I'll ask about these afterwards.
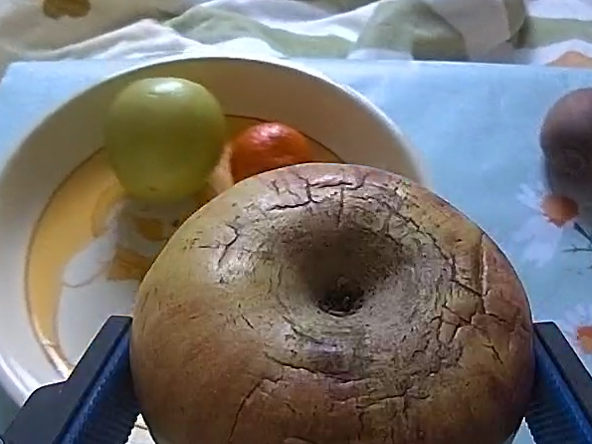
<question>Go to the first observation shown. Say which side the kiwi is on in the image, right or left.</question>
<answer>right</answer>
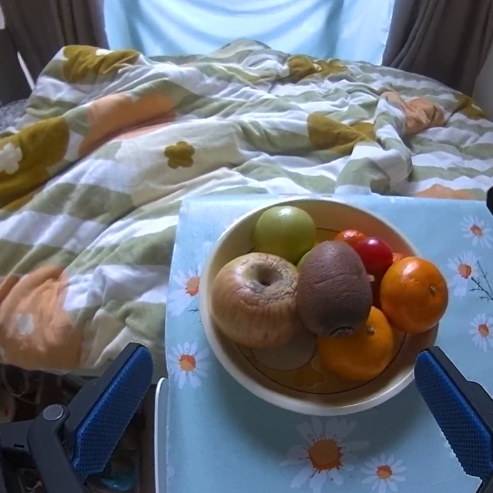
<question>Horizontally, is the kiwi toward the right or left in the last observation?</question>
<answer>right</answer>
